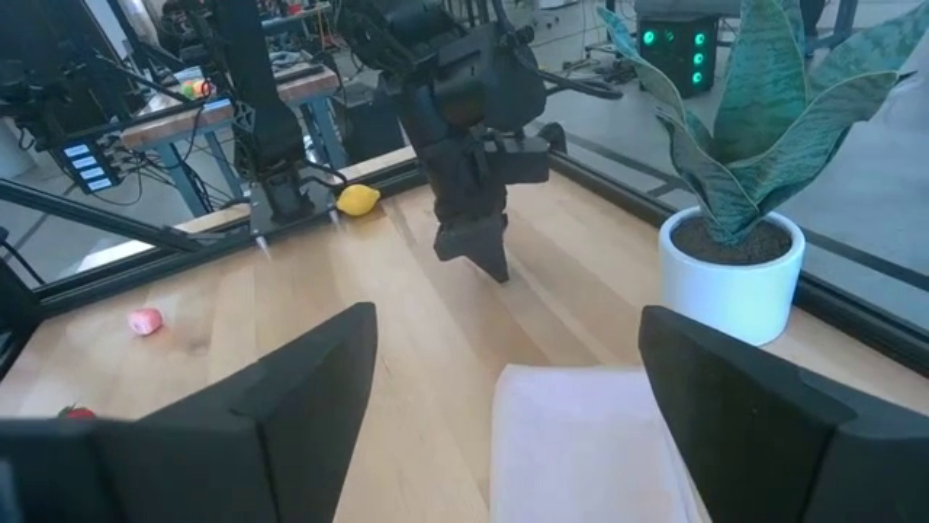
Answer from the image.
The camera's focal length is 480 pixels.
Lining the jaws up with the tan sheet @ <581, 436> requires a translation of sixty-one millimetres right and one hundred fifty-six millimetres down.
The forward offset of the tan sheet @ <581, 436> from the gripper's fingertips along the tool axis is one hundred forty-nine millimetres.
